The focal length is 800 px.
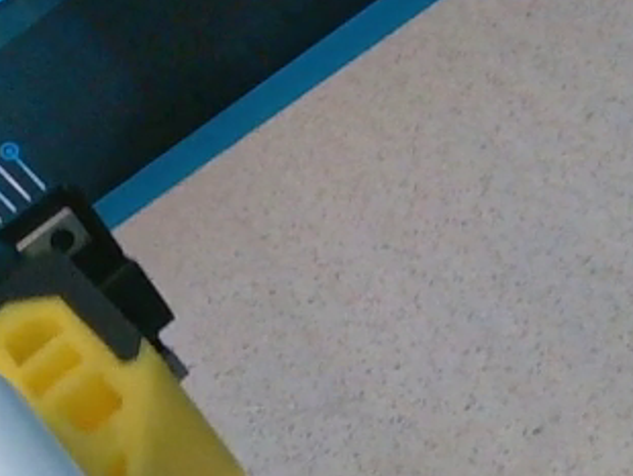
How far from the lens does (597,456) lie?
1.343ft

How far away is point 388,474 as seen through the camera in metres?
0.448

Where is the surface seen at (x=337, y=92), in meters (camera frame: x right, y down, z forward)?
(0.017, -0.124, 0.708)

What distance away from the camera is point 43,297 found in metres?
0.148

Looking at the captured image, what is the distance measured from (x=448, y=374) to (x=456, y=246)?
98 mm

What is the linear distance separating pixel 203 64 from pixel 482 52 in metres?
0.258

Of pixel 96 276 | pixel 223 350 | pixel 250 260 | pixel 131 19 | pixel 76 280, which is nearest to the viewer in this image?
pixel 76 280

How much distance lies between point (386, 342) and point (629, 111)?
8.63 inches

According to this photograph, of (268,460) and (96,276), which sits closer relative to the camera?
(96,276)

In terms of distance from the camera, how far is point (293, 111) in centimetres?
71.9

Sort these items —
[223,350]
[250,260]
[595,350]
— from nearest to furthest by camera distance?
[595,350] < [223,350] < [250,260]

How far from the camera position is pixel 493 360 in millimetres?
471

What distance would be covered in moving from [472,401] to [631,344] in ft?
0.289

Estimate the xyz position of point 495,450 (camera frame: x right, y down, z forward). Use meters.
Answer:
(0.095, 0.114, 0.434)

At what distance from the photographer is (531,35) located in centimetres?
64.5

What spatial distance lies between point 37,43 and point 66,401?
62.6 cm

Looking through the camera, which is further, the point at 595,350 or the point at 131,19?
the point at 131,19

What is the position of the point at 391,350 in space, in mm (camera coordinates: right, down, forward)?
(46, 71, 505)

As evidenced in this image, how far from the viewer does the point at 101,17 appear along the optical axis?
27.56 inches

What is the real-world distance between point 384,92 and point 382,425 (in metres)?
0.309

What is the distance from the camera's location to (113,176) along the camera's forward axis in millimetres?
787

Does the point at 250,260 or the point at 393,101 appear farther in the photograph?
the point at 393,101

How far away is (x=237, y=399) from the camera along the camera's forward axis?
0.532 m
